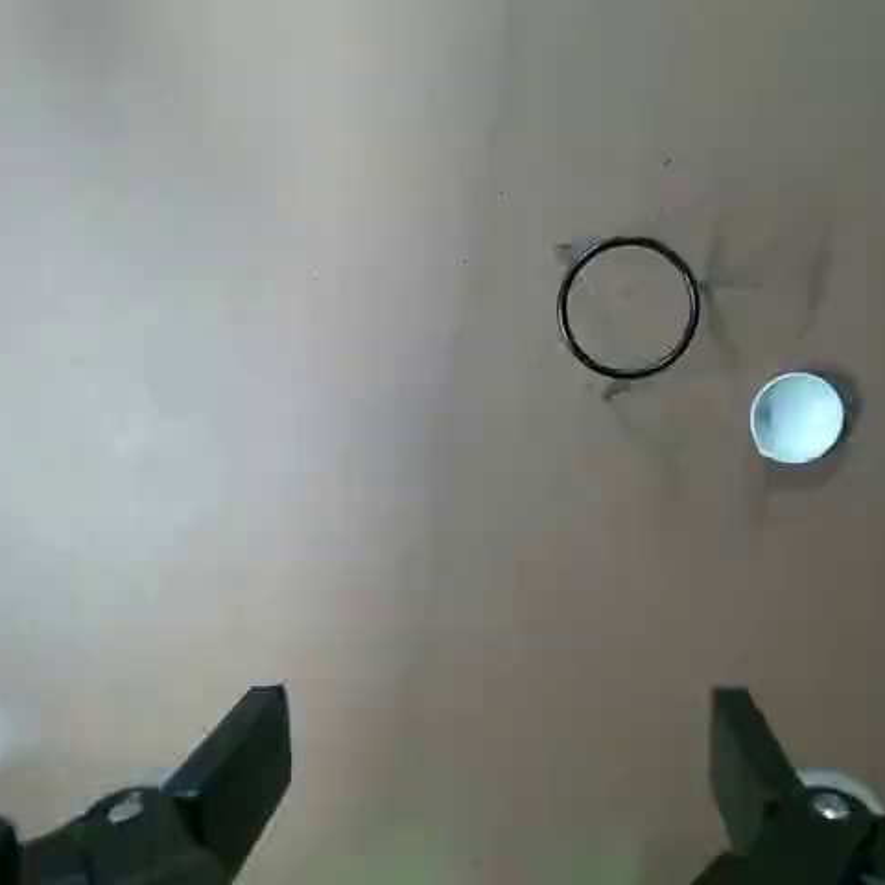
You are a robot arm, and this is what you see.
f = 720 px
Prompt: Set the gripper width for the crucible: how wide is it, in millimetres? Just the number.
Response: 67

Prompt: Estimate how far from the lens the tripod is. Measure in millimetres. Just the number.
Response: 532

